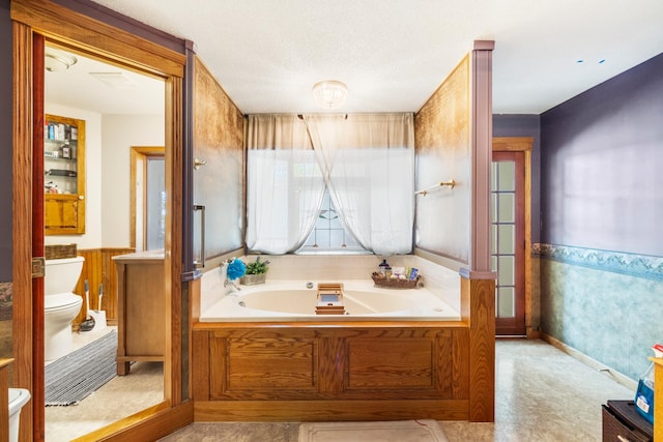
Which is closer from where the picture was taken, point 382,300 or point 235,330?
point 235,330

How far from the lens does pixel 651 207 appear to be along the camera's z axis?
2123 mm

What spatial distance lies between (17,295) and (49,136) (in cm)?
245

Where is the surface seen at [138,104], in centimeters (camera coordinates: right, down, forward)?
(-187, -113, 299)

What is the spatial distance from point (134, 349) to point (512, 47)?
3330 millimetres

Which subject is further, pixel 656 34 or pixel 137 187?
pixel 137 187

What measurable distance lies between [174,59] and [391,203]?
205 cm

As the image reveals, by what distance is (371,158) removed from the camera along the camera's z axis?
299cm

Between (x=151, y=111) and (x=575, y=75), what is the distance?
3.78 metres

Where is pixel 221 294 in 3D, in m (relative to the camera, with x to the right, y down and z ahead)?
(-0.85, 0.57, 2.39)

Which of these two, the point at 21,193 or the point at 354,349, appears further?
the point at 354,349

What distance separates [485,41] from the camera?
5.96 feet

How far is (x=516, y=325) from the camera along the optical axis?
126 inches

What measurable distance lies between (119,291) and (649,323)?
3799mm

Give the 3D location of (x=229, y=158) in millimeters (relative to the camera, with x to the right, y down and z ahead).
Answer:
(-858, -523, 2598)

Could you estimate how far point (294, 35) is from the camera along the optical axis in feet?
5.77

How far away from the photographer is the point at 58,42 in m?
1.51

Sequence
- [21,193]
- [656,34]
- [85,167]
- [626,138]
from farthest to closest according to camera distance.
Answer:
1. [85,167]
2. [626,138]
3. [656,34]
4. [21,193]

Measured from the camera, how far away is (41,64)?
4.83ft

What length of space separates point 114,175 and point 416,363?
3.42m

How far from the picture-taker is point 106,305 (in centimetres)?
327

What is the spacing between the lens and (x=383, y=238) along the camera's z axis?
2973 millimetres

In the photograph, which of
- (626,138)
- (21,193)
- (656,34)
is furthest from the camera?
(626,138)
